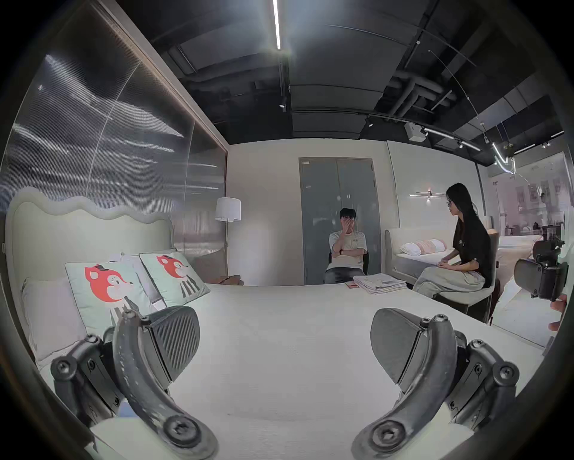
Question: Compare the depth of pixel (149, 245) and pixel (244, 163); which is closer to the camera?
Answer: Pixel (149, 245)

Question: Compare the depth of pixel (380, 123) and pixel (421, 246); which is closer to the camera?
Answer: Pixel (421, 246)

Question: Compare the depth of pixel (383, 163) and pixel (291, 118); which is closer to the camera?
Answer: Pixel (291, 118)

